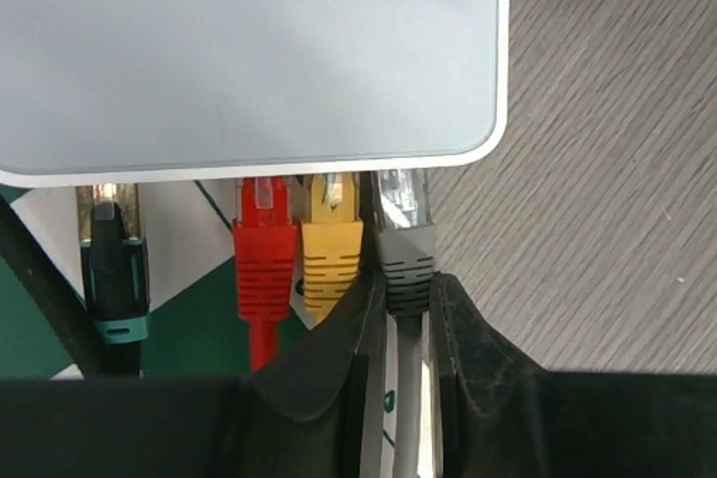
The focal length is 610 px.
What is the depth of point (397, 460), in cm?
15.0
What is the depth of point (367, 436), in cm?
10.2
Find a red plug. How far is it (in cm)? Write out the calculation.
Location: (263, 227)
Opposite edges: (236, 275), (293, 271)
Span in the image = √((293 - 236)² + (275 - 271)²) = 57 px
Actual span ≈ 1.2 cm
Distance from the camera = focal length · actual span / span in the image = 610 · 1.2 / 57 = 12.8 cm
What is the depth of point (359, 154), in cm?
12.2
